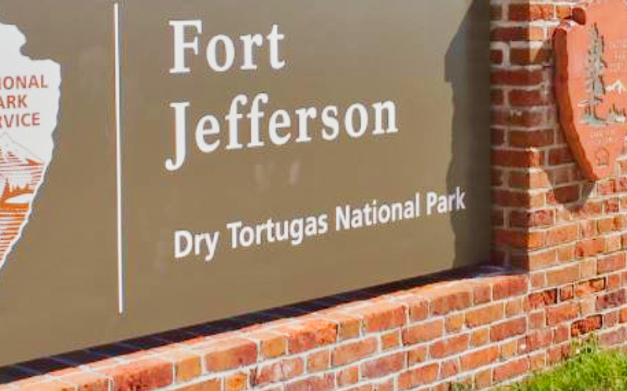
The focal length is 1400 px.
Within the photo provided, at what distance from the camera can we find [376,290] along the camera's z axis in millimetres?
4296

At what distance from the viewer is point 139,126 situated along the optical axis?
343cm

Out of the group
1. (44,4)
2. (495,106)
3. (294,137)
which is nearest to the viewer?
(44,4)

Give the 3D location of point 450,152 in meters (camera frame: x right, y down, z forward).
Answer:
(0.43, -0.13, 4.41)

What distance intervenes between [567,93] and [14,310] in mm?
2118

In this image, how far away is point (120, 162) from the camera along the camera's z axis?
11.1 ft

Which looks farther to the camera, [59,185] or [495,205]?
[495,205]

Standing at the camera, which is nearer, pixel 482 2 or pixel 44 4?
pixel 44 4

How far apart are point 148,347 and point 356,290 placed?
789mm

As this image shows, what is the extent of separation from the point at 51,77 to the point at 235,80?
24.1 inches

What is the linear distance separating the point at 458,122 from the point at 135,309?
4.65ft

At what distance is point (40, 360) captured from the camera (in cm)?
341

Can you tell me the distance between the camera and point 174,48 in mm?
3511

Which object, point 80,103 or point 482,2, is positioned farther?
point 482,2

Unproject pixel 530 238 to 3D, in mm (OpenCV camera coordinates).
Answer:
(694, 136, 4545)

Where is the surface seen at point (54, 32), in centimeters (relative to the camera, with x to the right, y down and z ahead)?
(-60, -38, 321)

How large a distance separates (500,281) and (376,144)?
2.21 ft

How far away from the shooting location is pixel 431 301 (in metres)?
4.20

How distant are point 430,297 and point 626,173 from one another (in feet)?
3.81

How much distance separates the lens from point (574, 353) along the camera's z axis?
4.80 m

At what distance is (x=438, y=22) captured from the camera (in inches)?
171

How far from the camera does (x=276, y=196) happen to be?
3.82 metres

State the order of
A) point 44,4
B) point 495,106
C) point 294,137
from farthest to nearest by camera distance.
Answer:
1. point 495,106
2. point 294,137
3. point 44,4
